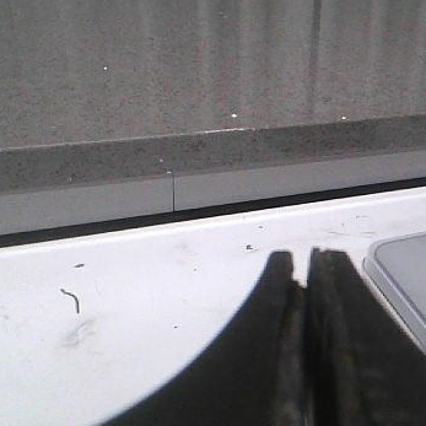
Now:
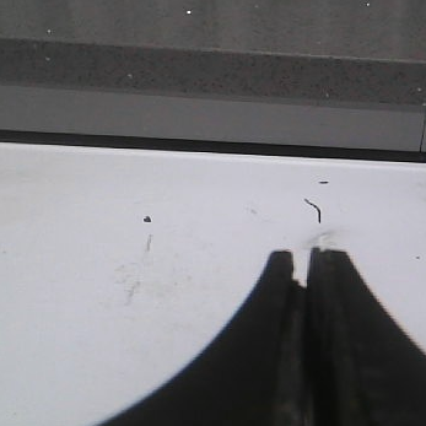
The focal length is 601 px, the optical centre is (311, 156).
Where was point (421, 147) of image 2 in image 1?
[174, 207]
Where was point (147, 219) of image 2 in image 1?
out of view
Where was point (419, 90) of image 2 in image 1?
[160, 160]
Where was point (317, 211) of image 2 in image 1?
[75, 301]
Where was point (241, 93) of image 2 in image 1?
out of view
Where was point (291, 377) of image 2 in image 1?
on the gripper
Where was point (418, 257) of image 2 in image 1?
[175, 326]
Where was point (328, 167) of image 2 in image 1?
[82, 247]
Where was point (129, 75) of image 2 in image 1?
out of view
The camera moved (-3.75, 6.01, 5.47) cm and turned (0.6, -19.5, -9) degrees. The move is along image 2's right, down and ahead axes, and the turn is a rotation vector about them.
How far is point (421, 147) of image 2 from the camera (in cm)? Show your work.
Same point in image 1: (174, 207)
Lens distortion: small
With the camera's turn undone = (174, 207) rotated by (-0.6, 19.5, 9) degrees = (374, 207)
Parallax in y = 207 - 147 = 60 px
Pixels from centre = 207 - 156 = 51 px
Depth = (focal length * move down - pixels from centre * move ahead) / parallax = (601 * 6.01 - 51 * 5.47) / 60 = (3612.01 - 278.97) / 60 = 3333.04 / 60 = 55.6 cm
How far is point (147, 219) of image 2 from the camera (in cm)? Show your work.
Same point in image 1: out of view, so can't triangulate
Depth ~ 44.3 cm
